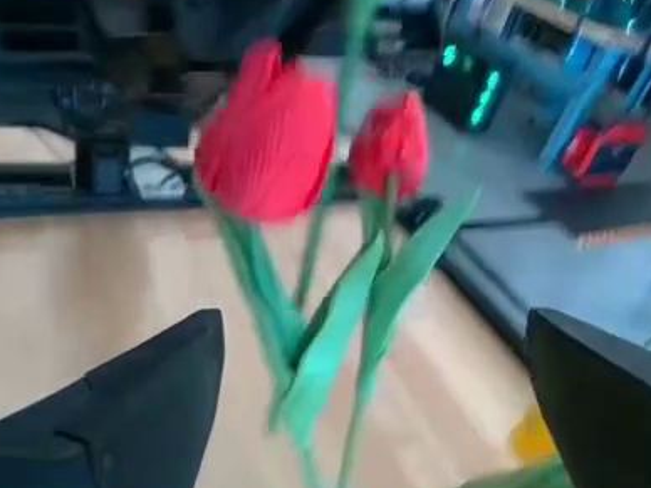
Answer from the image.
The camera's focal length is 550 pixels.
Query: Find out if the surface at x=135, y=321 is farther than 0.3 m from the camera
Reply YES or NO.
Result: YES
